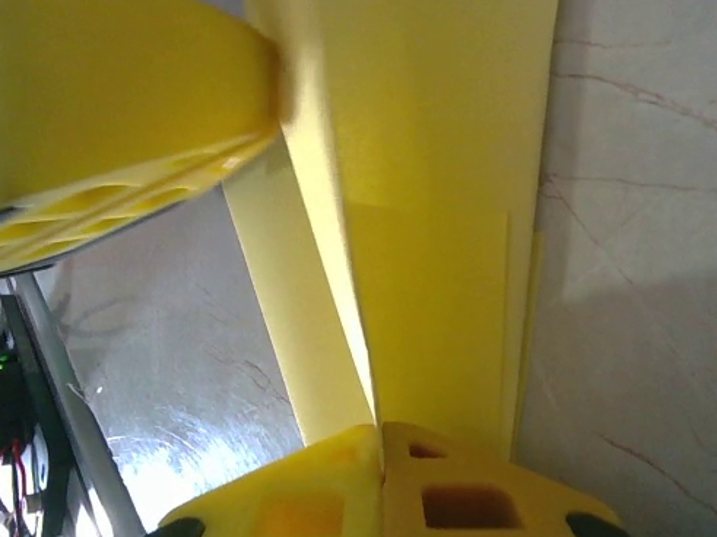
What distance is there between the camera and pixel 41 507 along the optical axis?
30.0 centimetres

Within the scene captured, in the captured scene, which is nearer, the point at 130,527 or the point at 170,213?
the point at 170,213

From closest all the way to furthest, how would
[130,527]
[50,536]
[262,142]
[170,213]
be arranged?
[262,142] < [170,213] < [130,527] < [50,536]

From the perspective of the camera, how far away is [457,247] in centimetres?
8.8

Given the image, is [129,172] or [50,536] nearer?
[129,172]

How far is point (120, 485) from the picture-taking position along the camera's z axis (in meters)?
0.234

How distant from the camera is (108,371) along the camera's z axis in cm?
24.4

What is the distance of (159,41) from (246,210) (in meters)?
0.071

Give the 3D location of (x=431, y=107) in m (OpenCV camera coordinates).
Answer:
(0.012, -0.026, 0.091)

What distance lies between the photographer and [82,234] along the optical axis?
0.318 feet

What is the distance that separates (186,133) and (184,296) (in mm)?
116

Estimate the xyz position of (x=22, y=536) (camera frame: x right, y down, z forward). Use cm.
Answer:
(-18.5, 14.7, 32.6)

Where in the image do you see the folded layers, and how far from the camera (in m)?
(440, 149), 0.090 m

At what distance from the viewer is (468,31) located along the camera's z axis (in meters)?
0.086

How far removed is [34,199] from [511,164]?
6.2 centimetres

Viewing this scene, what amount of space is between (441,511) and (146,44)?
2.72 inches

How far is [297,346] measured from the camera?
0.413ft

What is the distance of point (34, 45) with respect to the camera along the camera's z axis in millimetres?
64
